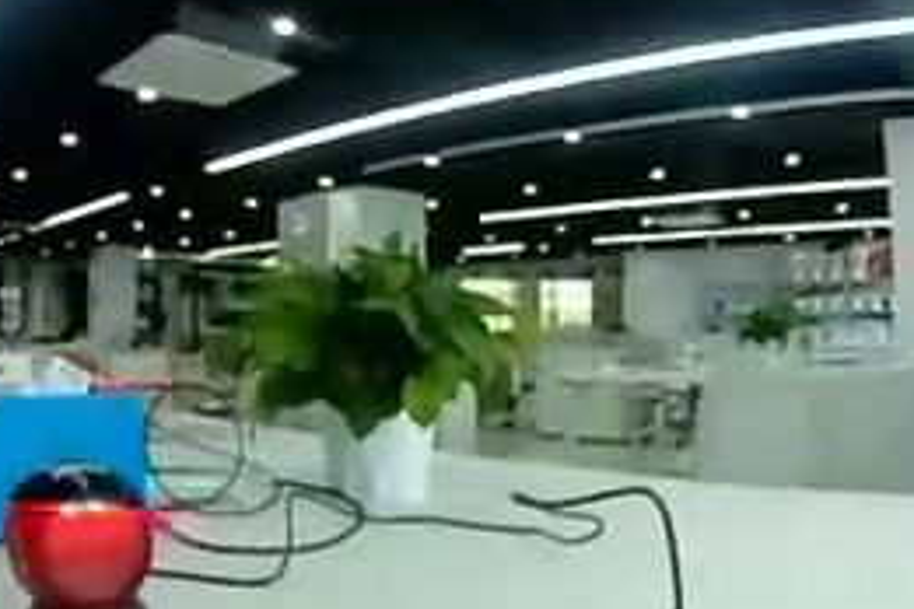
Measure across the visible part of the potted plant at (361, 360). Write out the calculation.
Real span ≈ 25.7 cm
Opposite edges: (254, 292), (440, 411)
Apparent span = √((440 - 254)² + (411 - 292)²) = 221 px
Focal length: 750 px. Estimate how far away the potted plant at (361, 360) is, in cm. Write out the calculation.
Depth = focal length × real span / apparent span = 750 × 25.7 / 221 = 87.2 cm
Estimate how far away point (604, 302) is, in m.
5.158
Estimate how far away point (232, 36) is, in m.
3.733
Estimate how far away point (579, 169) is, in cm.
549.6
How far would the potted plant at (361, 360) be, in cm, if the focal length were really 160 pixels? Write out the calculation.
Depth = focal length × real span / apparent span = 160 × 25.7 / 221 = 18.6 cm
